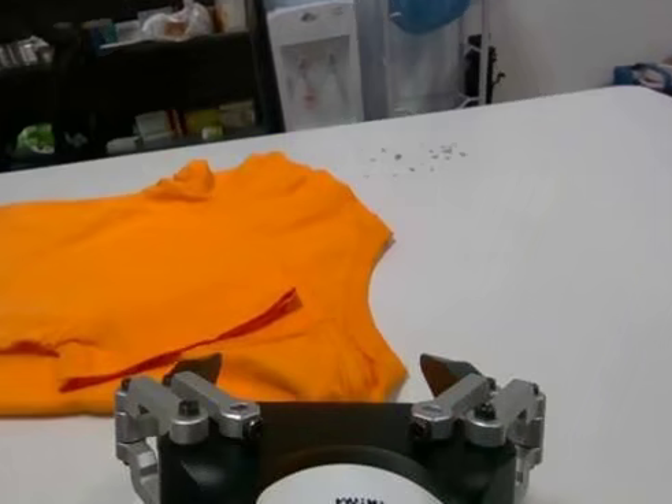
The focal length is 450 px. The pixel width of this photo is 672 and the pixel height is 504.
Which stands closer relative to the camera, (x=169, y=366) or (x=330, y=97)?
(x=169, y=366)

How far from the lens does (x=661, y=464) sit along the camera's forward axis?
0.661 feet

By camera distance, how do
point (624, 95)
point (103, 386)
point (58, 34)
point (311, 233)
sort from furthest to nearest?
point (58, 34), point (624, 95), point (311, 233), point (103, 386)

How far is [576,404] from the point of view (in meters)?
0.230

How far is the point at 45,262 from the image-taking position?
0.406m

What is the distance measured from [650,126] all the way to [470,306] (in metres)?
0.363

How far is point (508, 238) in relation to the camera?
1.176 ft

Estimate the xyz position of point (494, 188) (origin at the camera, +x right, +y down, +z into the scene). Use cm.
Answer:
(14.7, -5.9, 43.1)

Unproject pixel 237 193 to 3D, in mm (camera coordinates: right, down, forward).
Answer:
(-108, -63, 482)

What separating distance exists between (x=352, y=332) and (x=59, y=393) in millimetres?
186

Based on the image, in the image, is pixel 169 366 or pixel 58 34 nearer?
pixel 169 366

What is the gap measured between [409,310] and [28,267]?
1.171 feet

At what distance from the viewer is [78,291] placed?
0.359 metres

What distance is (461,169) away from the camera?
0.475 m

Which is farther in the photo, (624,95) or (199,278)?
(624,95)

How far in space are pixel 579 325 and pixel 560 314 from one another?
1.2 cm

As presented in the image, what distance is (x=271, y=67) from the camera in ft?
5.444

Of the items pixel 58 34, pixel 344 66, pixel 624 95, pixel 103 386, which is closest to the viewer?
pixel 103 386

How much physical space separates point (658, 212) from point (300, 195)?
30.2 cm

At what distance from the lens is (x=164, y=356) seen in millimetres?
283

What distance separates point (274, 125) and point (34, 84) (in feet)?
3.524

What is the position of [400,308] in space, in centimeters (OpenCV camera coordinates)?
(4.2, 3.8, 30.4)

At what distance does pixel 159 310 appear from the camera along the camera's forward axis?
324 mm
